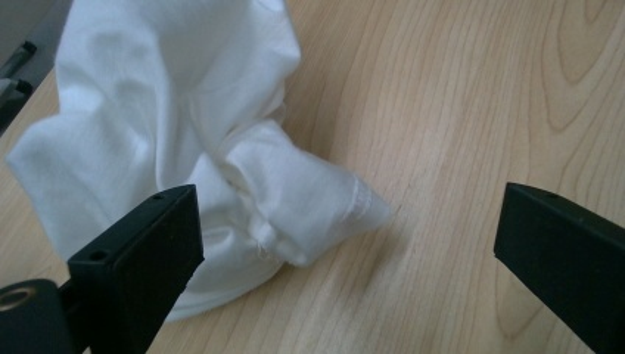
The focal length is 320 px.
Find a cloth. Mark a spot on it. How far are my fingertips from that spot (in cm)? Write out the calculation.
Where the fingertips would meet: pixel (339, 198), depth ≈ 11.4 cm
Cloth: pixel (183, 133), depth ≈ 10.8 cm
Ahead = object depth - fingertip depth = 10.8 - 11.4 = -0.6 cm
Right of the fingertips ≈ -5.3 cm
Down from the fingertips ≈ -2.2 cm
Distance = sqrt(ahead^2 + right^2 + down^2) = sqrt((-0.6)^2 + (-5.3)^2 + (-2.2)^2) = 5.8 cm
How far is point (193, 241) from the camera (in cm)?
8.5
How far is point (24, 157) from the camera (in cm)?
9.9
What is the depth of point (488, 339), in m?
0.131
